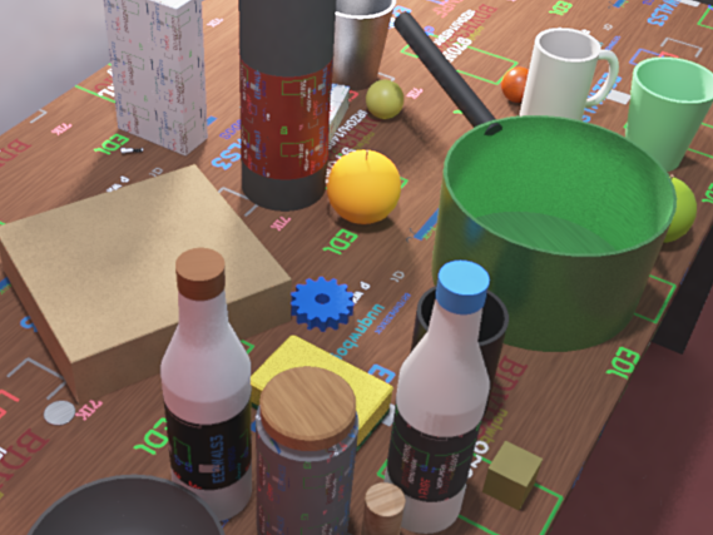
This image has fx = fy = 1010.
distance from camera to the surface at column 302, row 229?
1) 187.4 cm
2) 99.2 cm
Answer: 2)
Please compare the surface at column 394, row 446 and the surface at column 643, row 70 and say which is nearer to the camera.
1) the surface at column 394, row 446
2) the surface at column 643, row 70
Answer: 1)
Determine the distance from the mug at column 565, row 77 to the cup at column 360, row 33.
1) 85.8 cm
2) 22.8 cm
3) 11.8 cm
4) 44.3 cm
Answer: 2)
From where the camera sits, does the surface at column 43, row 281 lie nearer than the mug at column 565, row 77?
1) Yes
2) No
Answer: 1)
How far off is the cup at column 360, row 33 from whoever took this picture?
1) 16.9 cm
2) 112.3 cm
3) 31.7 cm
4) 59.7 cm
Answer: 2)
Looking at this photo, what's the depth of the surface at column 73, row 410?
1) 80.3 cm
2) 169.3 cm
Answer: 1)
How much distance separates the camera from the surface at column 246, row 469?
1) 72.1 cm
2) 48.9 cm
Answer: 1)
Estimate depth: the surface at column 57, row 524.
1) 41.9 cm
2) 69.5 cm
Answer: 2)
